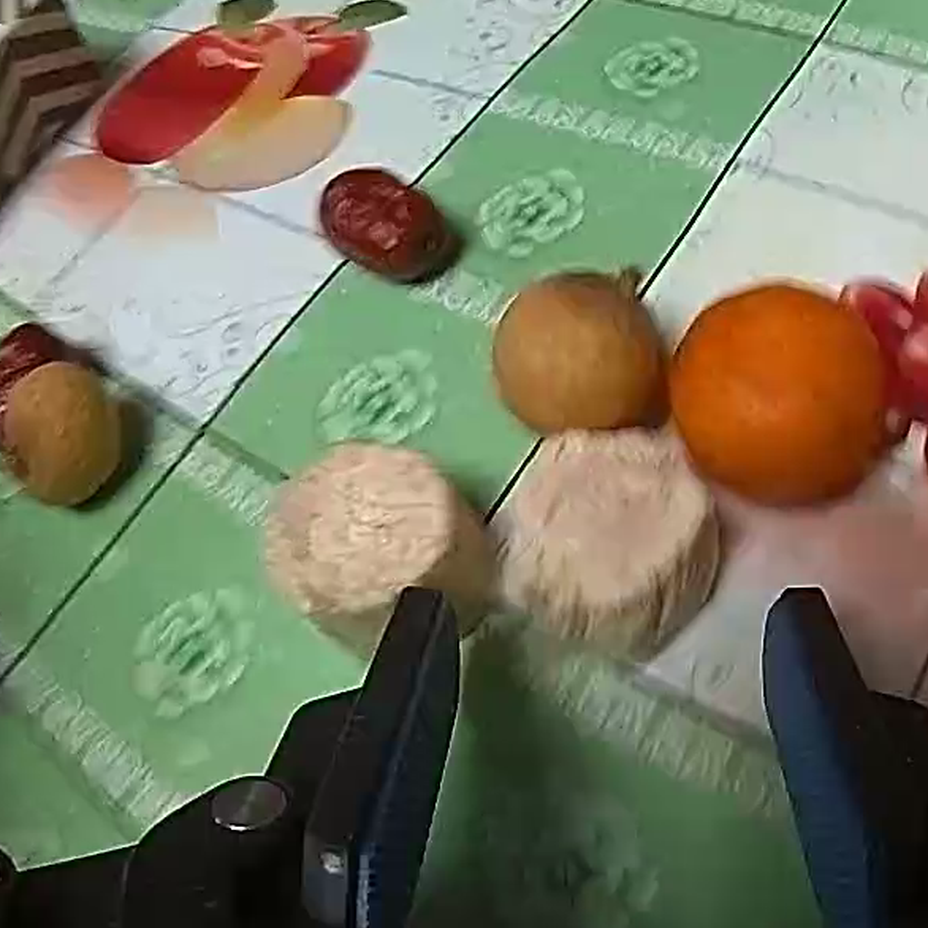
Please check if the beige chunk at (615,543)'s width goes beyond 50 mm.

No.

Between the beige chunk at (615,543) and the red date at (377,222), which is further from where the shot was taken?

red date

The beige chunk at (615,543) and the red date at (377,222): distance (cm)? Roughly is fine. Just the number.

8

